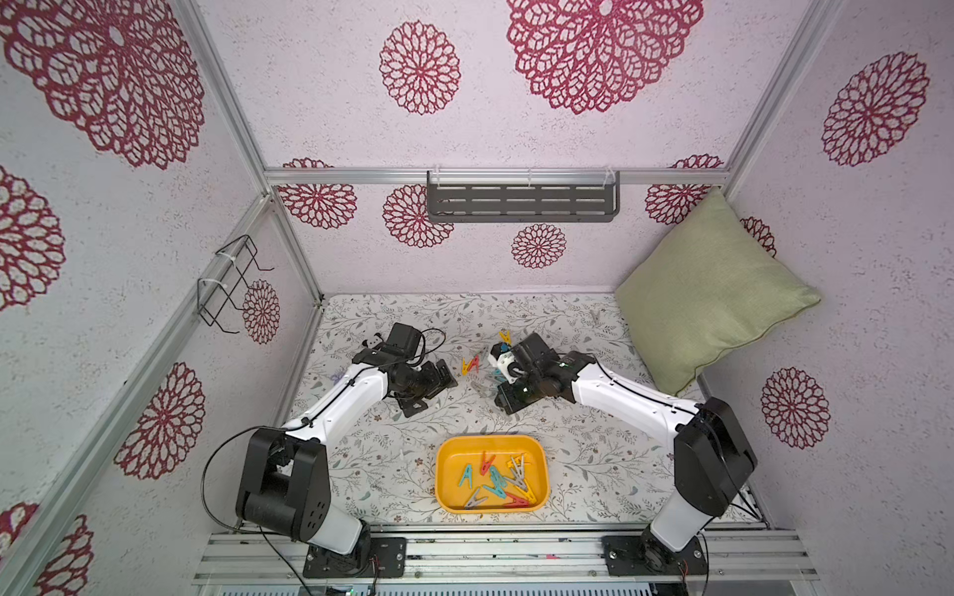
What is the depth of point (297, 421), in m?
0.482
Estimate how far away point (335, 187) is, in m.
0.986
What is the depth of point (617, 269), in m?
1.218
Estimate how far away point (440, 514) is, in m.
0.814
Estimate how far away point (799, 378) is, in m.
0.784
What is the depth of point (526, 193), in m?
0.954
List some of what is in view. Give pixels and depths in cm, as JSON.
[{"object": "red clothespin back", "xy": [487, 463], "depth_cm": 87.3}, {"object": "grey clothespin in tray", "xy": [471, 502], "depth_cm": 81.6}, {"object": "teal clothespin", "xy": [468, 473], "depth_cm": 85.4}, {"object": "yellow plastic storage tray", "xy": [474, 474], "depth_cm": 86.1}, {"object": "green square pillow", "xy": [709, 287], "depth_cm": 87.3}, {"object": "red clothespin near tray", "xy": [516, 502], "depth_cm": 81.8}]
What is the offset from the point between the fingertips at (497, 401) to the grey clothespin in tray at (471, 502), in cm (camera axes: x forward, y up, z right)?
-4.7, -21.5, -5.9
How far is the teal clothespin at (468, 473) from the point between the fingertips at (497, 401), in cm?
17.7
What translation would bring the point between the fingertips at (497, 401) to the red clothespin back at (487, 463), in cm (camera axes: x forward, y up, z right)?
1.0, -14.8, -2.2
